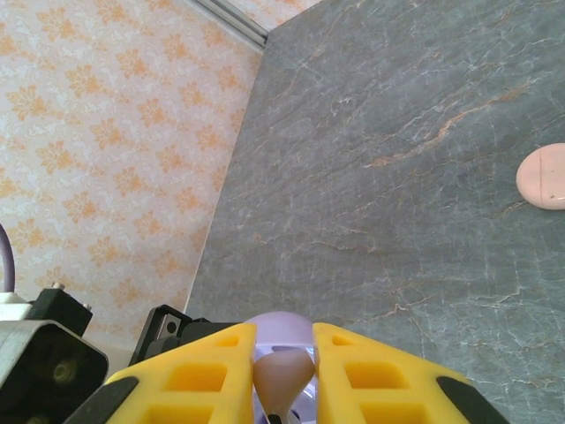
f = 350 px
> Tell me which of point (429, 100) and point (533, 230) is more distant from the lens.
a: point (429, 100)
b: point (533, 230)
a: point (429, 100)
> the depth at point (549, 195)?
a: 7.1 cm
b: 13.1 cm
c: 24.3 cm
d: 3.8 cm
c: 24.3 cm
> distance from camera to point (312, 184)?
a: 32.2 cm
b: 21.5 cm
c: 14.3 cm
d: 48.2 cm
d: 48.2 cm
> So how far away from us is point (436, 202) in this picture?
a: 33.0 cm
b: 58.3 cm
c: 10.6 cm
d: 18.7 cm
a: 33.0 cm
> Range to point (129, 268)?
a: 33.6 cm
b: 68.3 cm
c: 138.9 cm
b: 68.3 cm
